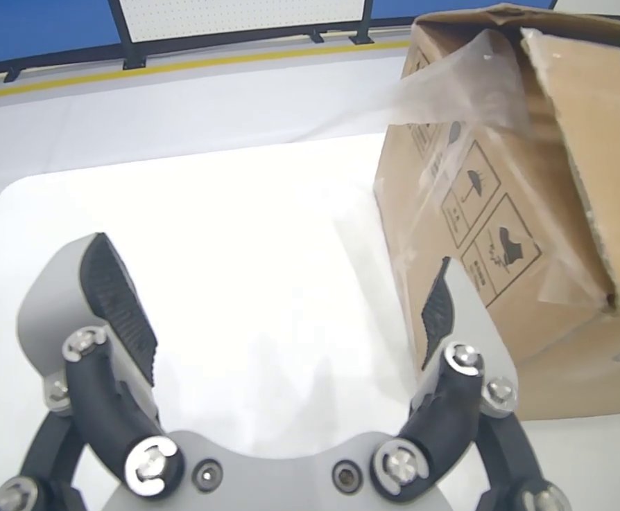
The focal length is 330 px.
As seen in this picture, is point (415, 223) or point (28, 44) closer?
point (415, 223)

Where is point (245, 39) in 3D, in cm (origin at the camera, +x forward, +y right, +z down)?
(202.9, -41.2, -139.3)

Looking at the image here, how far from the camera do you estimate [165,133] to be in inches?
59.43

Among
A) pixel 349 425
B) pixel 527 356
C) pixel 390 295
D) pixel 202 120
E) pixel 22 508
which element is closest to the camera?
pixel 22 508

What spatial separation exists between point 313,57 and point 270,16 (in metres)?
0.367

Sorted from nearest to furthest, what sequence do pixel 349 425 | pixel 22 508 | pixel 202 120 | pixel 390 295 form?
pixel 22 508, pixel 349 425, pixel 390 295, pixel 202 120

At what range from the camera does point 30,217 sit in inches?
12.41

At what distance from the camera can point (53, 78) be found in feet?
5.796

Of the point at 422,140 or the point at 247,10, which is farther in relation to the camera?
the point at 247,10

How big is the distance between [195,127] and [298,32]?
1.130 meters

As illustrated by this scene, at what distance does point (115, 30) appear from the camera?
171.4 centimetres

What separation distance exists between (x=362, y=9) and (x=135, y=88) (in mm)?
1552

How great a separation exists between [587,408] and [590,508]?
0.063 metres

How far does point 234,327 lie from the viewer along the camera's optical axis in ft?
0.873

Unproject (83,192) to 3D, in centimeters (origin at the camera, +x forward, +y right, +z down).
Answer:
(34.0, -25.1, -7.0)

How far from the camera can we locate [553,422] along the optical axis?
0.236 meters

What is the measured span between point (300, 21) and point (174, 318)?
2393 millimetres

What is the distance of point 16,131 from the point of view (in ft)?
4.751

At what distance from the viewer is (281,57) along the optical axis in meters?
2.034

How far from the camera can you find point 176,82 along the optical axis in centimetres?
180.1

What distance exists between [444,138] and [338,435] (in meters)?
0.204

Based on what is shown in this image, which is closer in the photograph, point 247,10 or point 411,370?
point 411,370

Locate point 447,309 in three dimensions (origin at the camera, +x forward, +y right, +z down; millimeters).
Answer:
(103, 41, 16)
